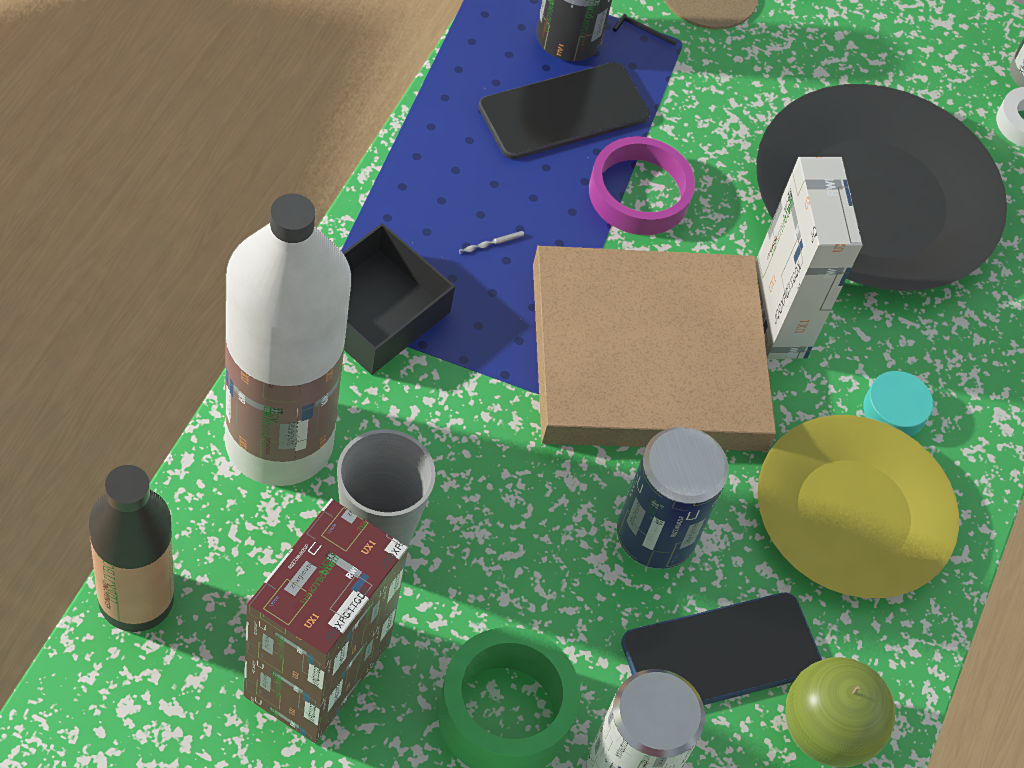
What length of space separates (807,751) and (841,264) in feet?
1.270

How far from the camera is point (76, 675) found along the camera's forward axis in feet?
4.799

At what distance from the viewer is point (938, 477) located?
163.3 cm

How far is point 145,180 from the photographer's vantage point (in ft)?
8.757

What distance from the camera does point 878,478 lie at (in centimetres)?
163.8

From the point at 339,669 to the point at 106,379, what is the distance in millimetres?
1202

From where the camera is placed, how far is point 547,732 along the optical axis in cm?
143.6

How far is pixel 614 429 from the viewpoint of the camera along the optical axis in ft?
5.250

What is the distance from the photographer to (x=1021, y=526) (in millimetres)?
2566

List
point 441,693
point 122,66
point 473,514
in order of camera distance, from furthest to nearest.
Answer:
point 122,66 > point 473,514 > point 441,693

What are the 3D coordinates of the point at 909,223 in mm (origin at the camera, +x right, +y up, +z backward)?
(361, 146, -1783)

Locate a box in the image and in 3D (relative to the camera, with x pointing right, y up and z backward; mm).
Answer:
(806, 256), at (236, 102, -1575)

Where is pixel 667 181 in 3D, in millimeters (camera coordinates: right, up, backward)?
(141, 183, -1777)

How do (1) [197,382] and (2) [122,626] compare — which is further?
(1) [197,382]

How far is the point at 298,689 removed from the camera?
1.395 metres

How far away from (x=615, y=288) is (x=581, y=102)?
0.221 metres

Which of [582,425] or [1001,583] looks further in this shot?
[1001,583]

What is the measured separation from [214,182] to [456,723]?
140.5cm

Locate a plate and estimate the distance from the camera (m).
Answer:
(895,181), 1.806 m
